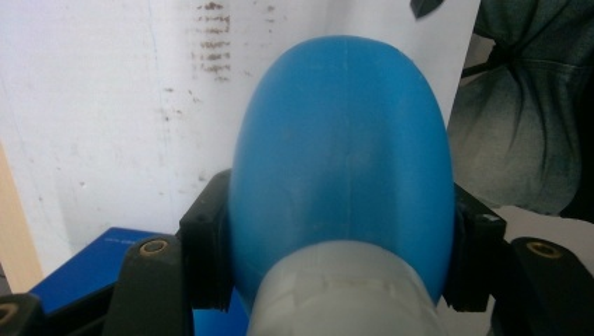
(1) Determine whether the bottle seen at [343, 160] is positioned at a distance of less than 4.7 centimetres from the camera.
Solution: No.
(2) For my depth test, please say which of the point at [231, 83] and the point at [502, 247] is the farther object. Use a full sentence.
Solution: Between the point at [231, 83] and the point at [502, 247], the object deeper in the scene is the point at [231, 83].
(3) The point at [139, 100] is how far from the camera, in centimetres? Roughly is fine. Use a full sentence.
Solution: The z-distance from the camera to the point at [139, 100] is 32 centimetres.
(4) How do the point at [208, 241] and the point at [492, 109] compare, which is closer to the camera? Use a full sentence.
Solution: Comparing the point at [208, 241] and the point at [492, 109], the smaller distance from the camera belongs to the point at [208, 241].
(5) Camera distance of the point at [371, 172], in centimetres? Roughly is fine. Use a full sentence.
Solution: From where the picture was taken, the point at [371, 172] is about 7 centimetres away.
